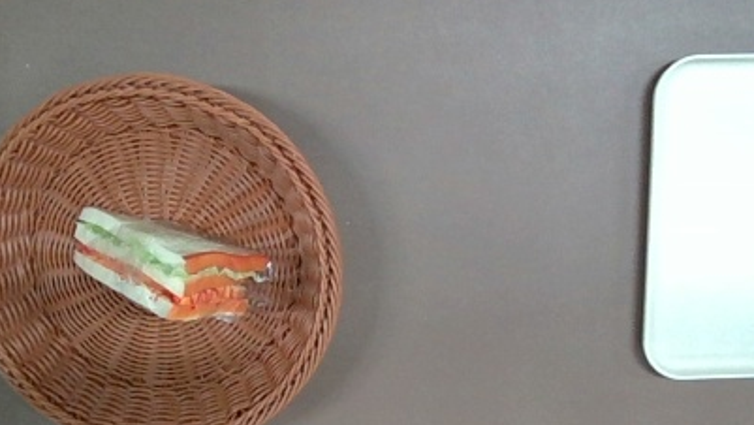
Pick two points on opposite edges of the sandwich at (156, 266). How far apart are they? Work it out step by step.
Real size ≈ 15.1 cm
Edges: (75, 238), (247, 298)
Size in pixels = √((247 - 75)² + (298 - 238)²) = 182 px
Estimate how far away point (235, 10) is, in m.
0.584
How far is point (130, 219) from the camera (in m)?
0.592
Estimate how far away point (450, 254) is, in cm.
61.0
